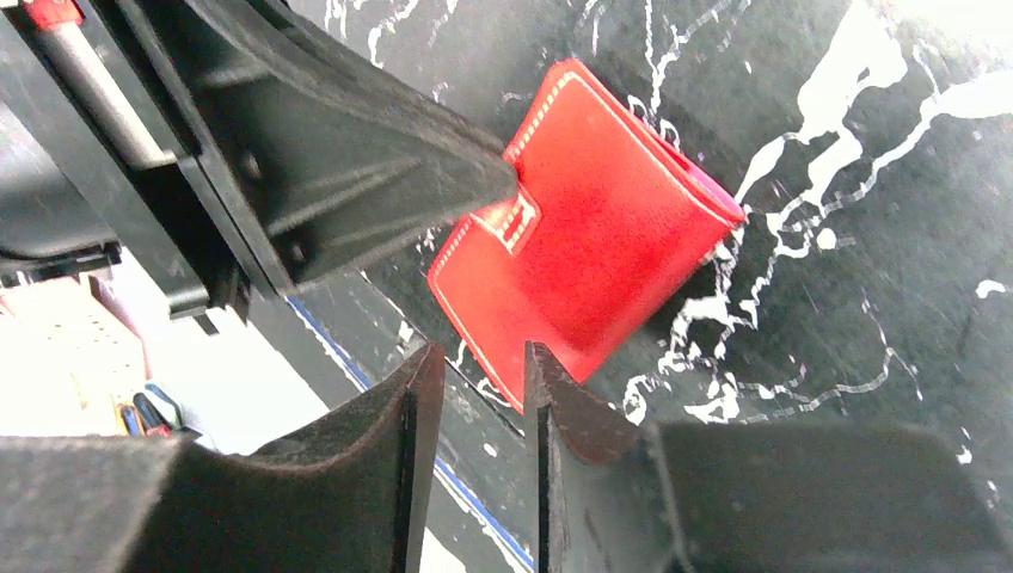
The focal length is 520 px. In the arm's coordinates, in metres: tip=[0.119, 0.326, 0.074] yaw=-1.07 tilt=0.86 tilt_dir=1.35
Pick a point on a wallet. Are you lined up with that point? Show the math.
Wallet: at (564, 262)
Going straight down, the gripper lands at: (550, 317)
Gap right in the picture ~ 0.004 m
Gap up in the picture ~ 0.020 m
Picture right, in the arm's axes = (cos(yaw), sin(yaw)) = (cos(-1.07), sin(-1.07)) = (0.480, -0.877)
Picture up, in the arm's axes = (-sin(yaw), cos(yaw)) = (0.877, 0.480)
Move = gap right * picture right + gap up * picture up = 0.004 * (0.480, -0.877) + 0.020 * (0.877, 0.480) = (0.019, 0.006) m
New position = tip + move = (0.119, 0.326) + (0.019, 0.006) = (0.138, 0.332) m
Distance to move = sqrt(0.019**2 + 0.006**2) = 0.01992 m
Lined up (within 0.02 m)? 0.01992 < 0.02, so yes
